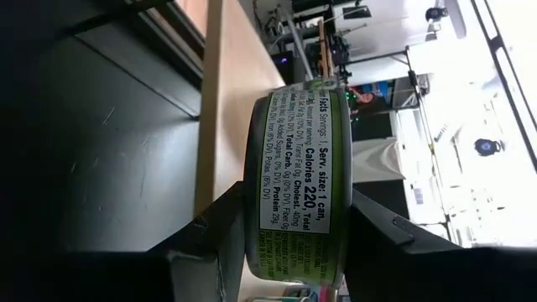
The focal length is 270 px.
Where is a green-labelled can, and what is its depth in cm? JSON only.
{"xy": [297, 167], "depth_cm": 8.7}
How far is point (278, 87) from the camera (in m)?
0.302
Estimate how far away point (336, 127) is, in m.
0.089
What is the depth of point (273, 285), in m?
0.208
